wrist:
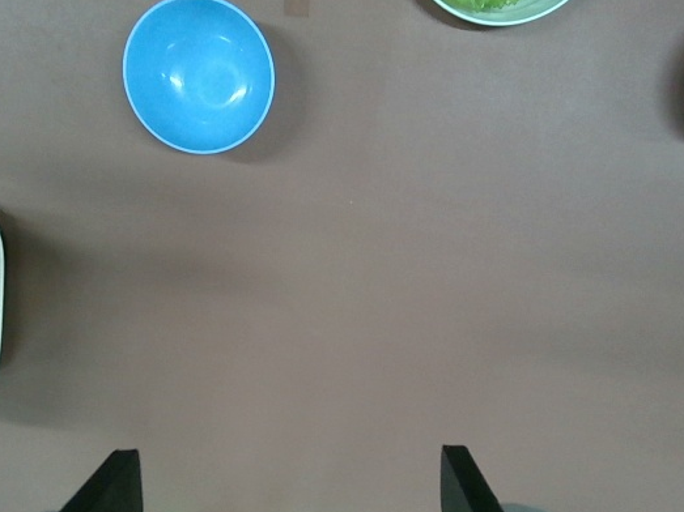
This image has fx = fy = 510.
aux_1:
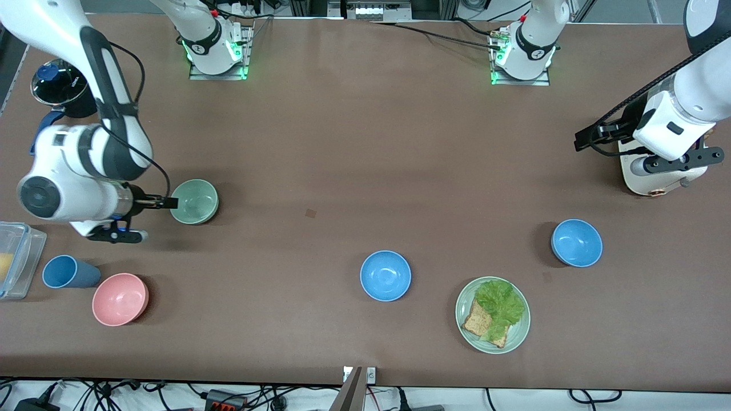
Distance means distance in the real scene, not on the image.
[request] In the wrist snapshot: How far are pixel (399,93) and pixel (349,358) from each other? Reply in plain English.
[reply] Around 296 mm.
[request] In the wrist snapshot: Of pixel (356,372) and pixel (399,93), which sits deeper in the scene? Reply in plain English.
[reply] Pixel (356,372) is farther.
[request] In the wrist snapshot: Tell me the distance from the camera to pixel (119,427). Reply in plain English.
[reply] I'd say 603 mm.
